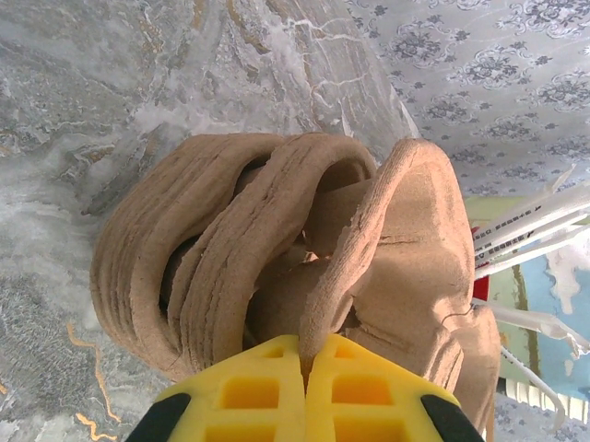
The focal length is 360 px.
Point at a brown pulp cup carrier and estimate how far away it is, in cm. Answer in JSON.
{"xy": [253, 238], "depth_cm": 9.8}
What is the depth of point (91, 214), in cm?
17.7
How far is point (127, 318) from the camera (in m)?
0.11
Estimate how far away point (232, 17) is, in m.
0.24
